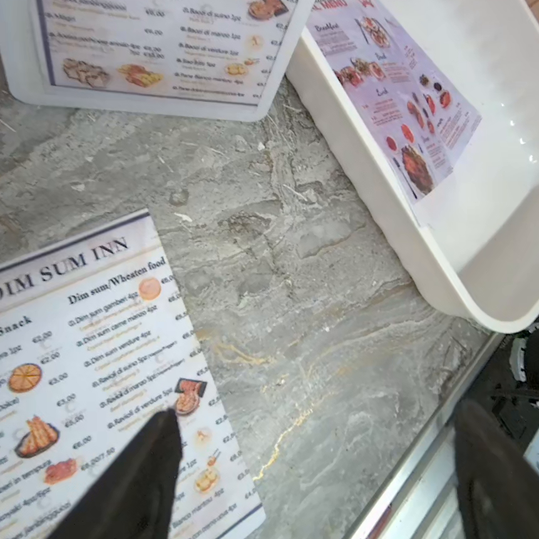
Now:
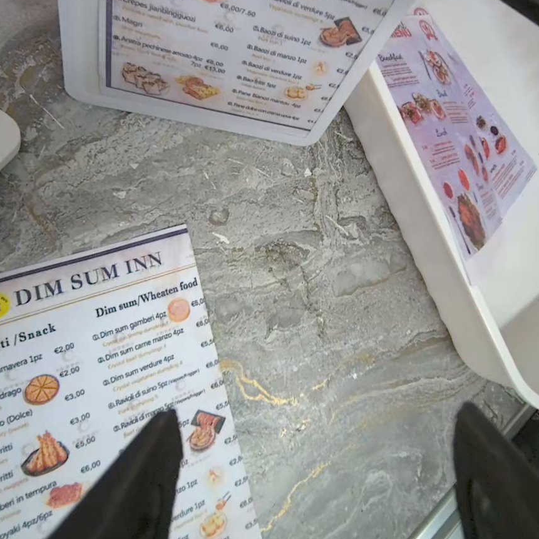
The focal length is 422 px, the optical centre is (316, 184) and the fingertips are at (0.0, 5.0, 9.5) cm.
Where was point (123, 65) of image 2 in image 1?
[64, 61]
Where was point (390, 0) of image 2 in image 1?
out of view
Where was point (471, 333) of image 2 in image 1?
[427, 272]
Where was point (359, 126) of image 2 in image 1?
[304, 96]
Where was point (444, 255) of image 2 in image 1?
[393, 203]
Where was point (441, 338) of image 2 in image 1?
[406, 285]
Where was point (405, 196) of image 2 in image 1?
[353, 154]
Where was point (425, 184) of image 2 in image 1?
[367, 139]
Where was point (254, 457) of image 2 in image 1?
[239, 414]
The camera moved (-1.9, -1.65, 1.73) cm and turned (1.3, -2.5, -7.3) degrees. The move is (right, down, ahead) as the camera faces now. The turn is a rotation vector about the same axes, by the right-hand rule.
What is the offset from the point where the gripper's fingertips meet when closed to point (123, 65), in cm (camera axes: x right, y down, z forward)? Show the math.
Match in image 1: (64, 61)
Lens distortion: small
Corrected for the turn = (64, 61) rotated by (-1.3, 2.5, 7.3) degrees = (106, 45)
Shift in y = 45 - 65 = -20 px
Pixels from centre = 45 - 184 = -139 px
Depth = (focal length * move down - pixels from centre * move ahead) / shift = (422 * (-1.65) - (-139) * 1.73) / (-20) = (-696.3 - (-240.47)) / (-20) = -455.83 / (-20) = 22.8 cm
Right of the camera: about -10.4 cm
Down from the camera: about -6.1 cm
Offset = (right, down, depth) - fingertips = (-10.4, -6.1, 22.8) - (0.0, 5.0, 9.5) = (-10.4, -11.1, 13.3) cm
If I closed now, would that point be between the fingertips? no
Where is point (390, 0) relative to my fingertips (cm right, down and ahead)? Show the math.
Match in image 1: out of view, so can't triangulate
Depth by eye: about 20.2 cm
Right of the camera: about 3.6 cm
Down from the camera: about -8.3 cm
Offset = (right, down, depth) - fingertips = (3.6, -8.3, 20.2) - (0.0, 5.0, 9.5) = (3.6, -13.3, 10.7) cm
If I closed now, would that point be between the fingertips? no
